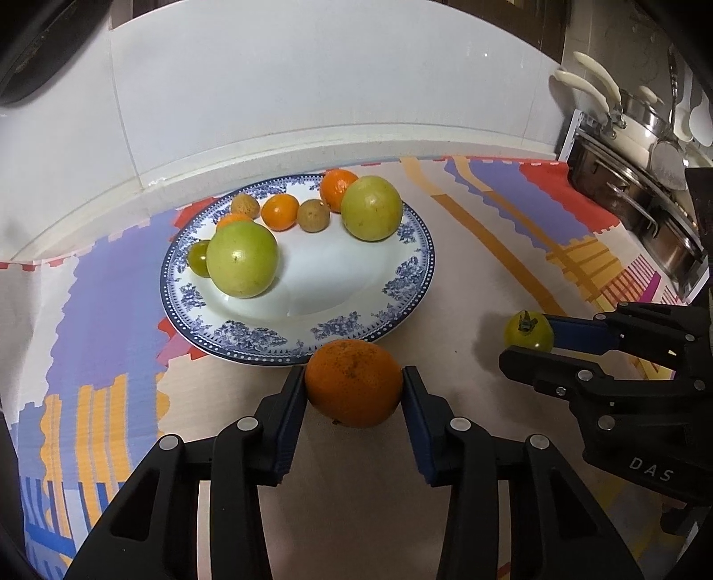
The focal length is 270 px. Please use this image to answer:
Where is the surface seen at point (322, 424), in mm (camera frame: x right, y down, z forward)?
(-16, 62, 131)

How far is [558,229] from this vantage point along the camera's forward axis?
27.1 centimetres

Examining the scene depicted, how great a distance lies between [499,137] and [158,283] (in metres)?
0.51

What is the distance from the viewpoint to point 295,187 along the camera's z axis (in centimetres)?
26.5

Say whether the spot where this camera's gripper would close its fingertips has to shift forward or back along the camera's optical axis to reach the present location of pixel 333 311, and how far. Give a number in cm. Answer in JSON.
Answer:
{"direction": "forward", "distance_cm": 4.0}

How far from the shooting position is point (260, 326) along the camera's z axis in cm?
15.8

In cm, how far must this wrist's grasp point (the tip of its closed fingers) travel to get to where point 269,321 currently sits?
6.6

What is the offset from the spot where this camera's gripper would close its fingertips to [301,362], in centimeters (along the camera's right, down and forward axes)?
(-2.7, -0.4, 0.9)

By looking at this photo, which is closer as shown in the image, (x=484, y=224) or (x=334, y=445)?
(x=334, y=445)

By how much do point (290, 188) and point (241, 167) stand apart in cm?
6.2

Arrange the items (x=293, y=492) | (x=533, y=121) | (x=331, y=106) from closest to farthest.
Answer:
1. (x=293, y=492)
2. (x=331, y=106)
3. (x=533, y=121)

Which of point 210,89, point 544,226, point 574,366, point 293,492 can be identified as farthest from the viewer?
point 544,226

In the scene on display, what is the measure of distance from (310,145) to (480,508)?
0.32 meters

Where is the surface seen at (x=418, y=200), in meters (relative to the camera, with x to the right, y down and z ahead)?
(0.070, -0.110, 0.273)

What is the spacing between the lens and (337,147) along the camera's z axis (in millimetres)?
276

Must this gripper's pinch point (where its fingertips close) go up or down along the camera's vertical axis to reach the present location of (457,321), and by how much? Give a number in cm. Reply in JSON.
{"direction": "up", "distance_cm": 2.2}

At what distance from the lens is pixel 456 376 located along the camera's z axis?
149mm

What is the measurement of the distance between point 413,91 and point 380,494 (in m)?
0.39

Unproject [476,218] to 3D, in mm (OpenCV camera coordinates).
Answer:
(132, -90, 261)

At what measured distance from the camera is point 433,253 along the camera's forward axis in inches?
7.81

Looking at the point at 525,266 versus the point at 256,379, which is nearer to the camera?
the point at 256,379

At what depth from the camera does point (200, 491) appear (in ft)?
0.33

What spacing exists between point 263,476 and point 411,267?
162mm

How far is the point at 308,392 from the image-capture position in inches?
4.30

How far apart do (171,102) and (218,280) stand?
0.21m

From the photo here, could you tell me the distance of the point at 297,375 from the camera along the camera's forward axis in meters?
0.11
